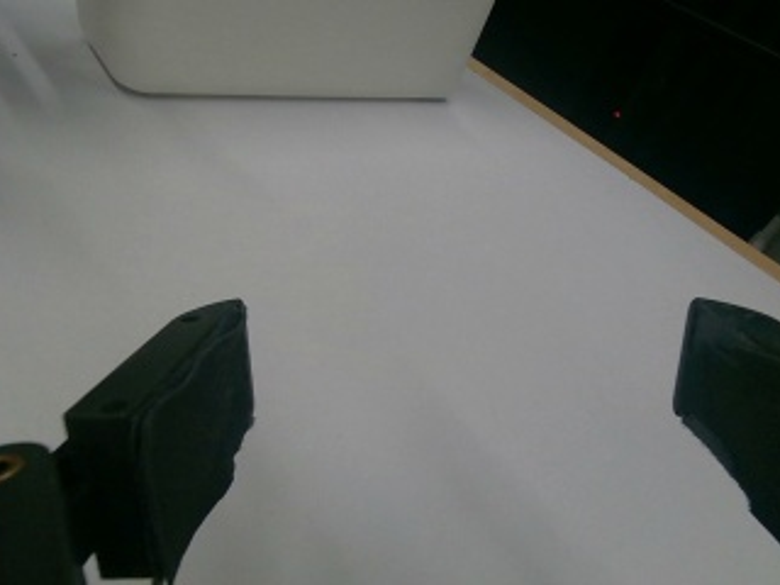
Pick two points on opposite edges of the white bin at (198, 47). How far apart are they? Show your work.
True size ≈ 26.2 cm
Opposite edges: (93, 48), (471, 48)
Apparent size = 471 - 93 = 378 px
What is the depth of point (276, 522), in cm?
15.3
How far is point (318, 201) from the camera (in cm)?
28.1
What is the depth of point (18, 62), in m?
0.289
